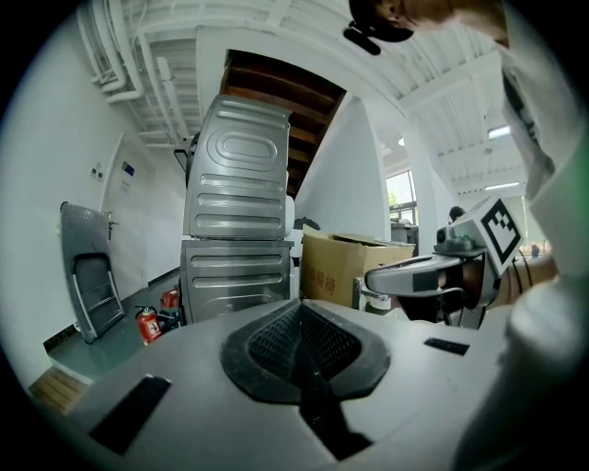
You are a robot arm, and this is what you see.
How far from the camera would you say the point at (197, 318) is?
47.9 centimeters.
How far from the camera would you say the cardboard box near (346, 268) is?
59.9 centimeters.
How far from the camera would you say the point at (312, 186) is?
189.0 centimeters.
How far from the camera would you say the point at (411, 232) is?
145.6 centimeters.
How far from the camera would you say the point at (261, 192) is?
63.2 centimeters.
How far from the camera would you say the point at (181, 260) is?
47.3 centimeters.
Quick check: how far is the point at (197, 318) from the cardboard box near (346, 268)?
71.1 centimeters.
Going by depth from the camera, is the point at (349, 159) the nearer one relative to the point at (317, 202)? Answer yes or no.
Yes.
